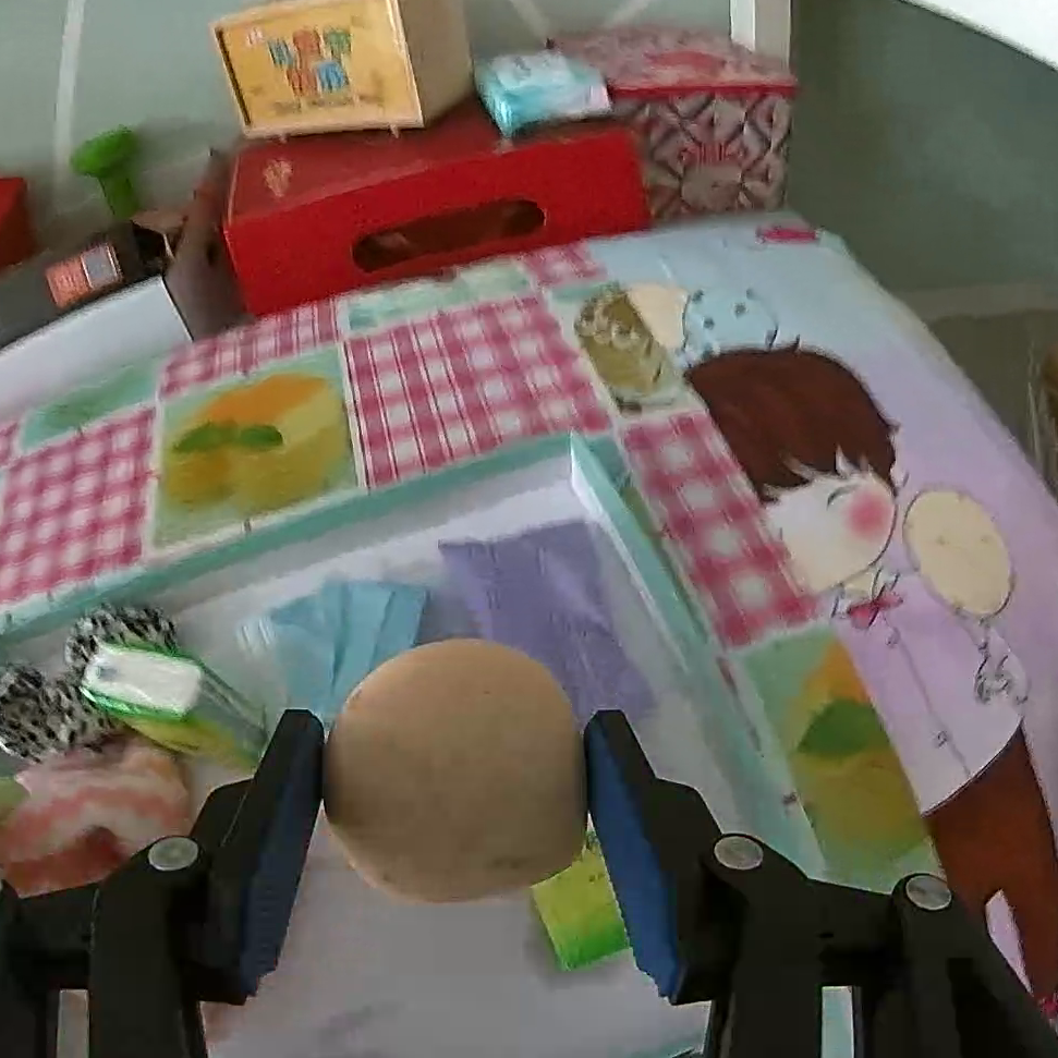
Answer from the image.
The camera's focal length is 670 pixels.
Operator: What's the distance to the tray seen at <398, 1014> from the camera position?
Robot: 18cm
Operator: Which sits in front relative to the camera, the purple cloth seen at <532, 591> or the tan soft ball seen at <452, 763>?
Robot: the tan soft ball
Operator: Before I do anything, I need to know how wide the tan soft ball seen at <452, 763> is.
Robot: 5cm
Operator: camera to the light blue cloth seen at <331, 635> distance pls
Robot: 24cm
